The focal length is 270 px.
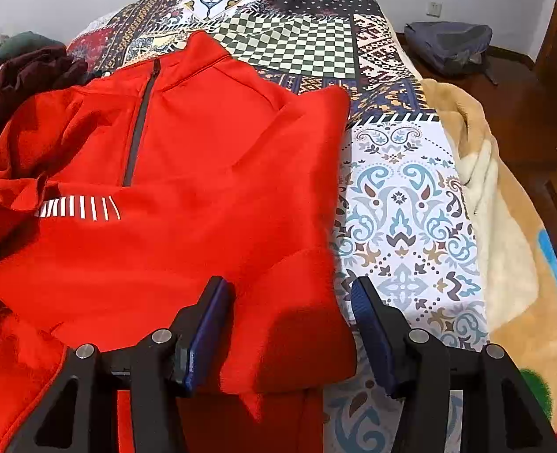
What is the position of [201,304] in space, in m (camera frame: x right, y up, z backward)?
(-0.028, -0.028, -0.092)

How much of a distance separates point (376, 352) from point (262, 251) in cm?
6.9

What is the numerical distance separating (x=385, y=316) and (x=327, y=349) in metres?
0.023

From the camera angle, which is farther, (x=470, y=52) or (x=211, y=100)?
(x=470, y=52)

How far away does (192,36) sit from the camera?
264 millimetres

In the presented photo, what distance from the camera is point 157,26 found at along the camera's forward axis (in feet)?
1.313

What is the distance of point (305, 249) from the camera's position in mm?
113

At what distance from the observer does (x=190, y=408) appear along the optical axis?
0.081 m

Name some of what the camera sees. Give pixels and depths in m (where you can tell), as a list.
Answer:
- beige blanket (512,234): 0.147 m
- bed (406,198): 0.141 m
- red pullover (190,172)

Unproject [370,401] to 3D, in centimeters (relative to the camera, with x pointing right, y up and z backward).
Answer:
(3.4, -6.7, -8.4)

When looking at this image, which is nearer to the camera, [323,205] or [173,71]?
[323,205]

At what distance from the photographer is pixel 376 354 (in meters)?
0.076

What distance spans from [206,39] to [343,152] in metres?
0.240

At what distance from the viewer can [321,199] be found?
0.419 ft

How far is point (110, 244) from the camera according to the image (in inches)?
6.39

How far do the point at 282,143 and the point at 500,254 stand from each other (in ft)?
0.543

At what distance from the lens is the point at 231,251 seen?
0.135 meters

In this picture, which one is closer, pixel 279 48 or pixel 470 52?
pixel 279 48
